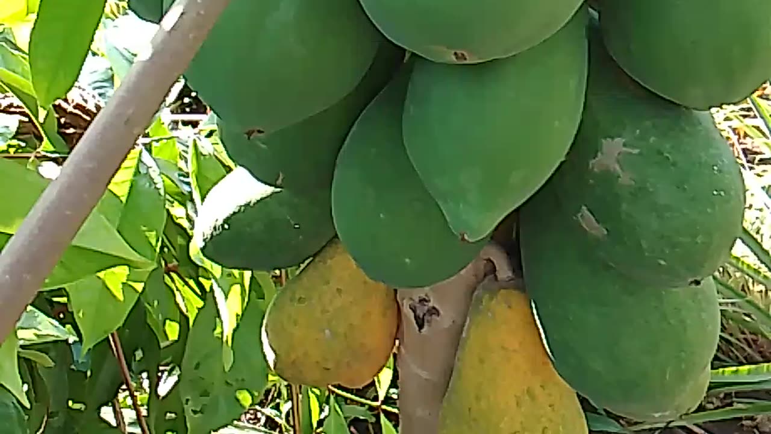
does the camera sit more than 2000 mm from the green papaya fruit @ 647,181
no
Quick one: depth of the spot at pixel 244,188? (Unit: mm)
1080 mm
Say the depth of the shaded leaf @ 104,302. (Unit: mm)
1244 mm
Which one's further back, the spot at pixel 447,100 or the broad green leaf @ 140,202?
the broad green leaf @ 140,202
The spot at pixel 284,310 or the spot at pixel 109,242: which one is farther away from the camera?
the spot at pixel 284,310
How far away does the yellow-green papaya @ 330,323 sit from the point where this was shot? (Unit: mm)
1085 mm
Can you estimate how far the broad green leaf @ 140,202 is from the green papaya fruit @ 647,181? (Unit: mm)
483 mm
